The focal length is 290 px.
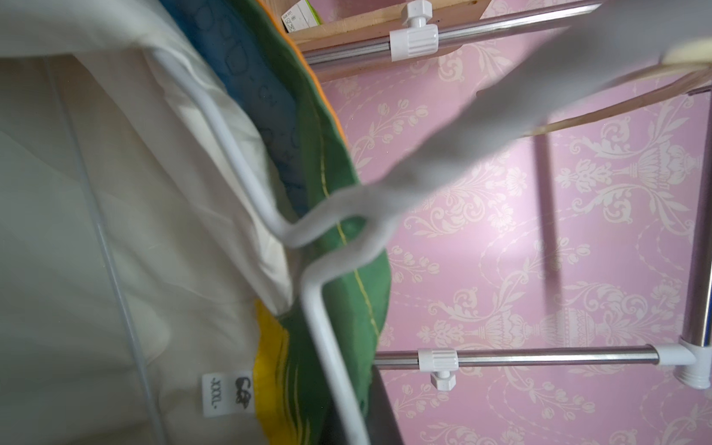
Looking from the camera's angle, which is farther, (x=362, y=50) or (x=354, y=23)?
(x=354, y=23)

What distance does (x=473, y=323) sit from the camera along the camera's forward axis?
59.8 centimetres

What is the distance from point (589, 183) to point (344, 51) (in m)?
0.51

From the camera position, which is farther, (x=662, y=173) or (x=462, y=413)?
(x=462, y=413)

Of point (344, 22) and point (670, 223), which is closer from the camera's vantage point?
point (344, 22)

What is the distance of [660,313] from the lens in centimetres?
54.1

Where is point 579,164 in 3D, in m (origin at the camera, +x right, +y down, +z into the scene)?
(0.414, -0.100, 0.534)

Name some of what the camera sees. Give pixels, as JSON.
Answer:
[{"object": "white wire hanger", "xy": [326, 323]}]

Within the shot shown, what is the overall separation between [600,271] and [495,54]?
43.1 cm

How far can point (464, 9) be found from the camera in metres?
0.34

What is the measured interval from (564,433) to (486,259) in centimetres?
37.0

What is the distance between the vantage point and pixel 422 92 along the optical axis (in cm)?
56.2

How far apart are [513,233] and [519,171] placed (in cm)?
11.3

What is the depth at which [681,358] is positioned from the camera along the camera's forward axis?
13.51 inches

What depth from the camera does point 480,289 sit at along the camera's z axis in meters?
0.59

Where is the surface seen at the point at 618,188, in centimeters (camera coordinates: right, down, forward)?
(48.1, -5.9, 52.9)

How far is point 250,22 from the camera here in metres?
0.09

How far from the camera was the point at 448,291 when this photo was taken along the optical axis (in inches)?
23.57
